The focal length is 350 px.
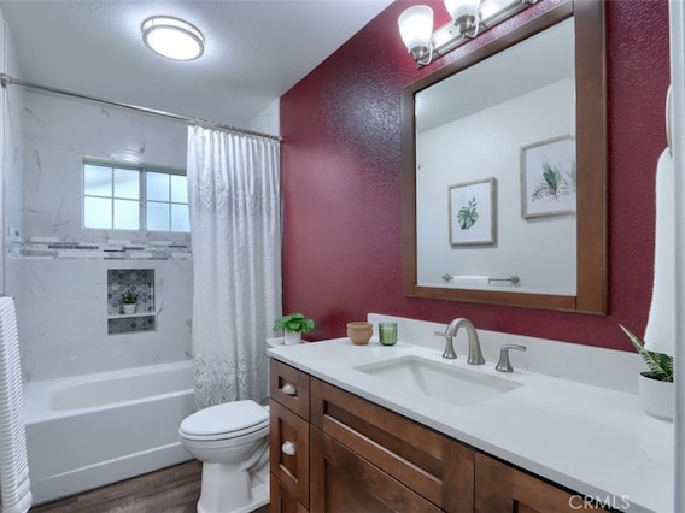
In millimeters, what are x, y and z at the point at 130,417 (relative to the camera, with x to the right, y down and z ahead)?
(-1285, 975, 2082)

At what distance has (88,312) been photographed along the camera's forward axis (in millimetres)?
2599

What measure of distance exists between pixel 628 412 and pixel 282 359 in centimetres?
106

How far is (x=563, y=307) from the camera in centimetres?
111

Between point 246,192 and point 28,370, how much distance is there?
6.36 feet

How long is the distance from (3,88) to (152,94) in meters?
0.96

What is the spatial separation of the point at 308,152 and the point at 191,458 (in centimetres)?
217

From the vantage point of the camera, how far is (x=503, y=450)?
694 millimetres

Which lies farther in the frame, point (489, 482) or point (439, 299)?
point (439, 299)

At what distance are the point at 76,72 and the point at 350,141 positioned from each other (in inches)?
72.8

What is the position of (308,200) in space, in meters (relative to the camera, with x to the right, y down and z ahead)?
(-0.23, -0.38, 2.35)

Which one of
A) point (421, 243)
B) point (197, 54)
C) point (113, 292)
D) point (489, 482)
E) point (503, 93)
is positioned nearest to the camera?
point (489, 482)

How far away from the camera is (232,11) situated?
1.68 metres

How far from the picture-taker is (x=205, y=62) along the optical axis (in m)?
2.09

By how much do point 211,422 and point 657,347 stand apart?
1.77m

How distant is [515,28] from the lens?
124cm

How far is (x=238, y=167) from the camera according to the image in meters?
2.40

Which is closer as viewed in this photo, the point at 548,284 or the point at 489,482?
the point at 489,482

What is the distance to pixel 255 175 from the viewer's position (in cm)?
249

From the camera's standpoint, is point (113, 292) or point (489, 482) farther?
point (113, 292)

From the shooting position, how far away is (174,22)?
1.72 m

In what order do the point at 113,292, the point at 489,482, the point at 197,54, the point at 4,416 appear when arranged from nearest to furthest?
the point at 489,482 < the point at 4,416 < the point at 197,54 < the point at 113,292

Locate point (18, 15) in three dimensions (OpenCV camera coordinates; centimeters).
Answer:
(-158, -118, 165)
